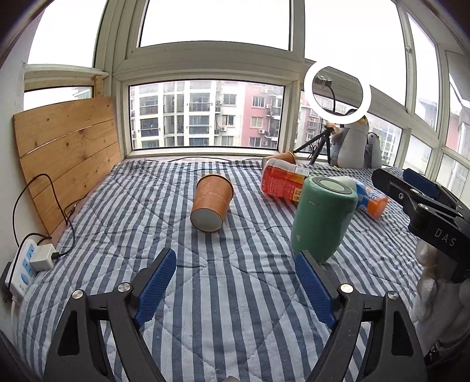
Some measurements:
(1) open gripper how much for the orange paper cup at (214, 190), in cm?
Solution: About 5.8 cm.
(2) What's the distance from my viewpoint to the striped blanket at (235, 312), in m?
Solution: Roughly 0.178 m from the viewpoint.
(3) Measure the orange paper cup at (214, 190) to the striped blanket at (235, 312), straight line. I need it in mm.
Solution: Somewhere around 193 mm.
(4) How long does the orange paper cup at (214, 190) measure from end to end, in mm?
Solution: I'd guess 105 mm.
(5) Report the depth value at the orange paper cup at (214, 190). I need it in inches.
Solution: That's 11.8 in.
